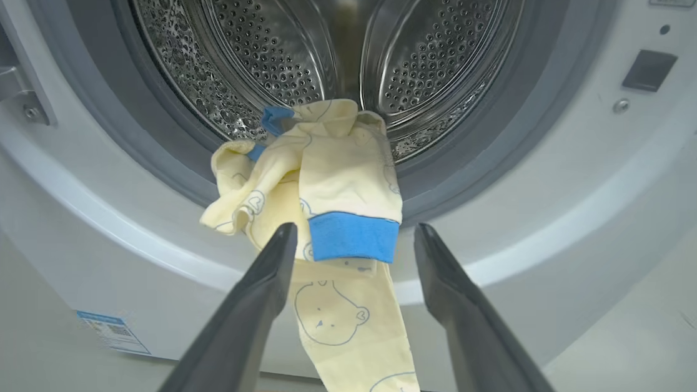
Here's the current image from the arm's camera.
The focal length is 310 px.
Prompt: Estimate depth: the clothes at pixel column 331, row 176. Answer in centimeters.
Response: 23.7

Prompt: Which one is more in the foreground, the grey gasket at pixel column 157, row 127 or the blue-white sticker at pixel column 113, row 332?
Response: grey gasket

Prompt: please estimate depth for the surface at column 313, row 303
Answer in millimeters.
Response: 276

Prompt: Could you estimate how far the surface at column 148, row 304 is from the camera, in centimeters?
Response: 32.4

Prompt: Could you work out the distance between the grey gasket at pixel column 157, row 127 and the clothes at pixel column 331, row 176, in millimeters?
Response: 139

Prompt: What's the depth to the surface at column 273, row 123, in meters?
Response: 0.314

